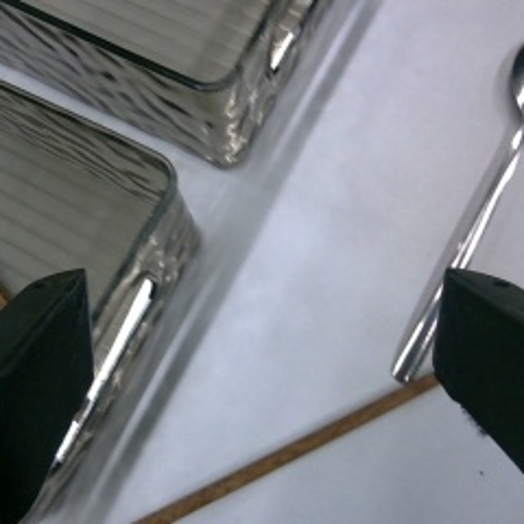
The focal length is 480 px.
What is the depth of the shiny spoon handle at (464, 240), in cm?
22.9
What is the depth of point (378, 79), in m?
0.23
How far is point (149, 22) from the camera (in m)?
0.25
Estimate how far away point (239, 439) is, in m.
0.21
